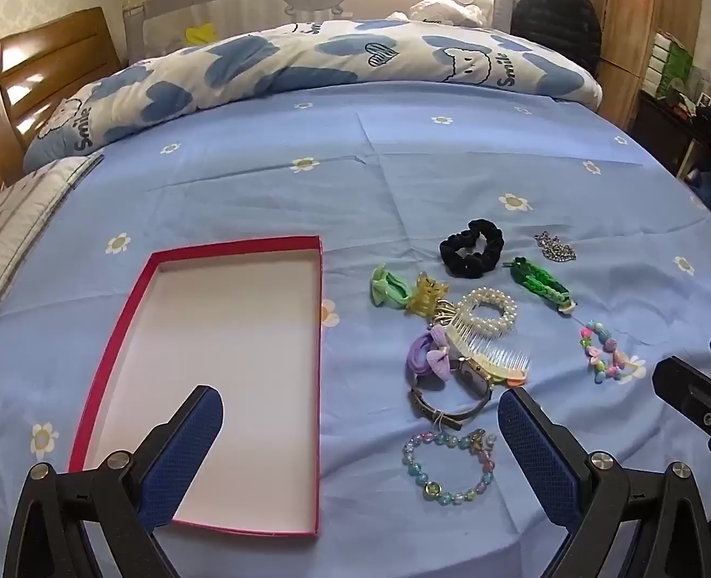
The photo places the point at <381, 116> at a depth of 65.2 cm.
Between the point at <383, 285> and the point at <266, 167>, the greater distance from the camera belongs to the point at <266, 167>.
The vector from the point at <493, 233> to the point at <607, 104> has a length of 215.0 cm.
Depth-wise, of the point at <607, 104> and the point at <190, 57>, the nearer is the point at <190, 57>.
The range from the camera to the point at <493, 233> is 36.6 cm.
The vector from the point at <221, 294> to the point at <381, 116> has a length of 53.2 cm.
